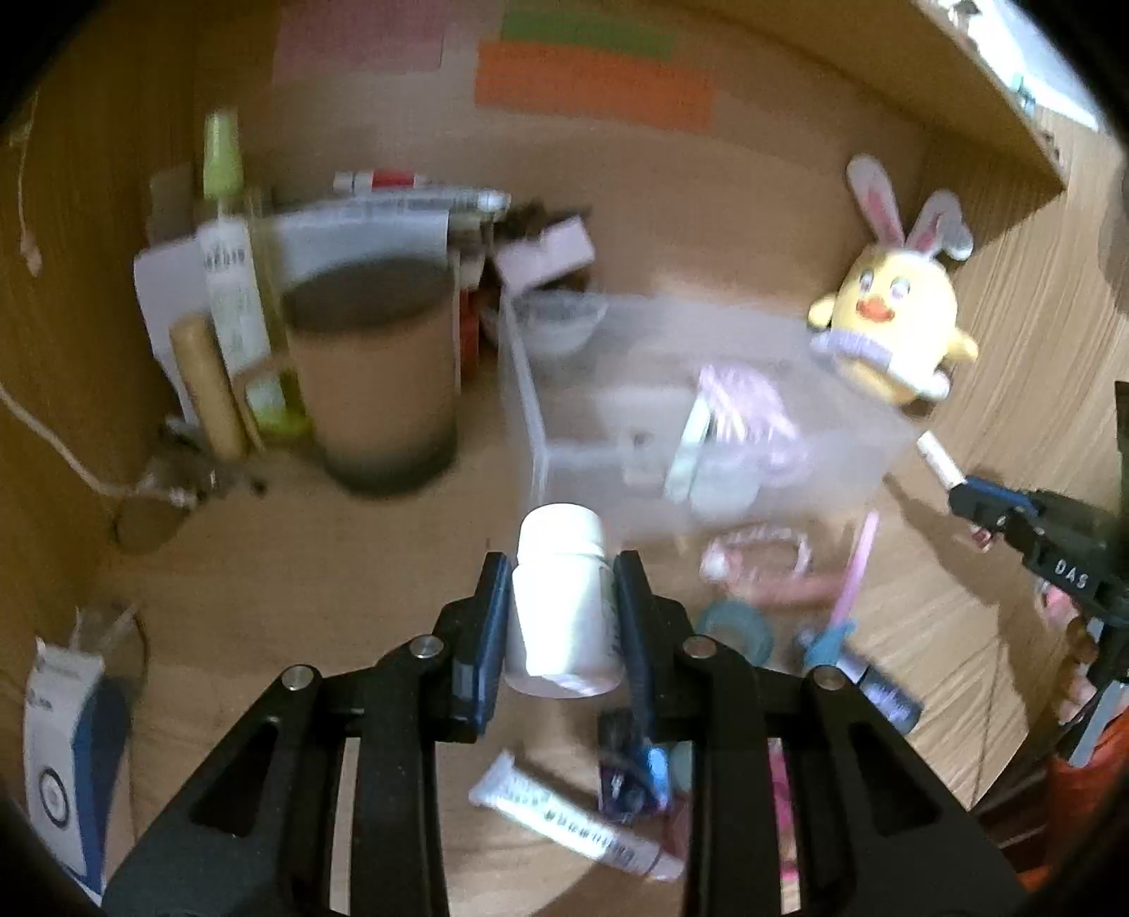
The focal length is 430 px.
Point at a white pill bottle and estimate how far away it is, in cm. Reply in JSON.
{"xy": [562, 600], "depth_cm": 9.8}
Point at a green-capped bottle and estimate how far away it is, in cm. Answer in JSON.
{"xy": [226, 262], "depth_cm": 15.4}
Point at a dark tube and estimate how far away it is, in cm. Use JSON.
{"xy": [883, 688], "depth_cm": 14.3}
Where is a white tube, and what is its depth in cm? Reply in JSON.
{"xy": [572, 822], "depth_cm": 11.3}
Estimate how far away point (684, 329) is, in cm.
31.6
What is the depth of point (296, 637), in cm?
16.4
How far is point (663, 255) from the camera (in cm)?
38.5
